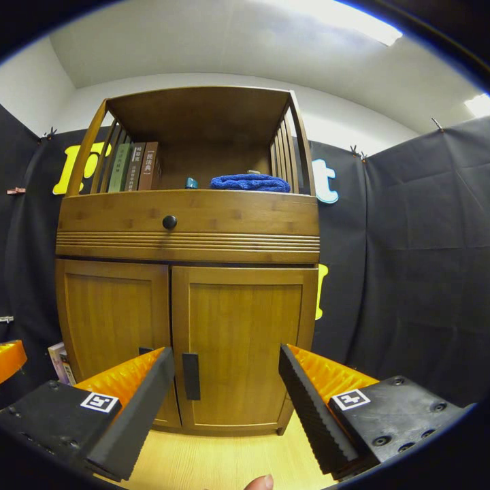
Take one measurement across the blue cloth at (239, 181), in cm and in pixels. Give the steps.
Real size ≈ 18.4 cm
Endpoints: (211, 180), (289, 184)
Apparent size = √((289 - 211)² + (184 - 180)²) = 78 px
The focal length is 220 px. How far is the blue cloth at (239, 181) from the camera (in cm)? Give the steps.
Distance from the camera = focal length · real size / apparent size = 220 · 18.4 / 78 = 51.9 cm
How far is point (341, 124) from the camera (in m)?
1.150
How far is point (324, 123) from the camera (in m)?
1.130
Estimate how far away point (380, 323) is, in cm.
88.6
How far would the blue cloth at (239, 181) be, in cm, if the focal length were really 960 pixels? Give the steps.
Distance from the camera = focal length · real size / apparent size = 960 · 18.4 / 78 = 226.5 cm
